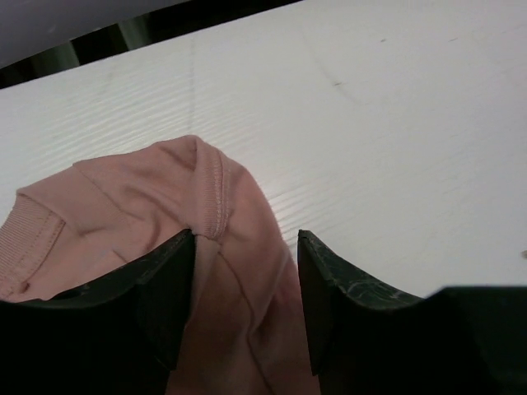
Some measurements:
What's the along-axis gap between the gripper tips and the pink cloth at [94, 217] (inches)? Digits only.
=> 0.4
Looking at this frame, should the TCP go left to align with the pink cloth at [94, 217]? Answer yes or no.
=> yes
